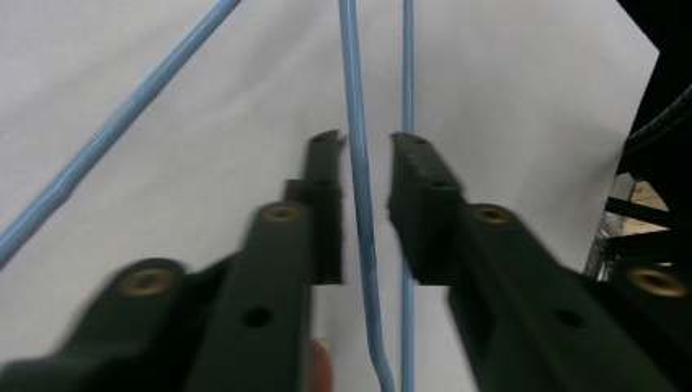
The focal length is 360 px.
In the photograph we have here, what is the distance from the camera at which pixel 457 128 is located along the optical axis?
188mm

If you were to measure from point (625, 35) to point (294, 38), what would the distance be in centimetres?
30.9

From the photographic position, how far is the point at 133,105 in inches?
4.71

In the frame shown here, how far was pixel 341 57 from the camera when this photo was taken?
0.544 feet

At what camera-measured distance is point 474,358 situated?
0.072 metres

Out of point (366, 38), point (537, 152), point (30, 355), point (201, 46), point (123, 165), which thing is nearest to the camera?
point (30, 355)

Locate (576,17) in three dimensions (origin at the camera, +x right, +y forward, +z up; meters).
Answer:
(0.182, 0.277, 0.141)

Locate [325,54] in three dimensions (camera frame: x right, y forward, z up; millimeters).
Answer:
(-9, 162, 65)

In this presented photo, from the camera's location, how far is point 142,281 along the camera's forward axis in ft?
0.202

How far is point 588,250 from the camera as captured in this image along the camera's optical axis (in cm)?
20.7

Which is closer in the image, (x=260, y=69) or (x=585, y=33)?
(x=260, y=69)

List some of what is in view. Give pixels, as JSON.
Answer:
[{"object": "blue hanger", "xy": [359, 196]}]

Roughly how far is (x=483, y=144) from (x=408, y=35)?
0.072m

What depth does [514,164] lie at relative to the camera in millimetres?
201

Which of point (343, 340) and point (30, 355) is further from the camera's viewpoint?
point (343, 340)

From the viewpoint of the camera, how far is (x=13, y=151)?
10.2cm

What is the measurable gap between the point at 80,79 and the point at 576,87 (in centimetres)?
28.8

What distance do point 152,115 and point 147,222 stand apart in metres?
0.038
